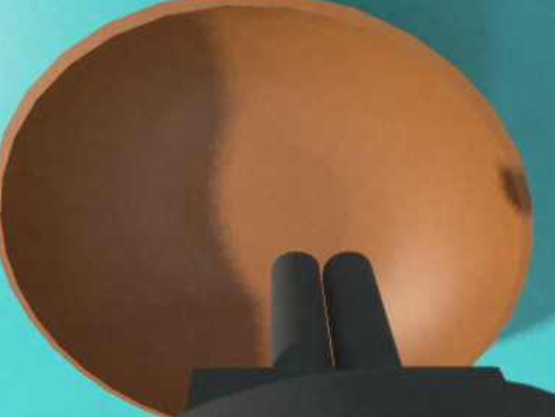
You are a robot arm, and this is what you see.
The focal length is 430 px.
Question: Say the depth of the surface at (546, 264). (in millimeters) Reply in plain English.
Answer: Roughly 190 millimetres from the viewpoint.

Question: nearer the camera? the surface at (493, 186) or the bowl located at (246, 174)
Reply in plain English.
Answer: The surface at (493, 186), it seems.

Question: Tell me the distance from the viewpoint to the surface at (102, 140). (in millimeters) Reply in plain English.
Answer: Its depth is about 152 millimetres.

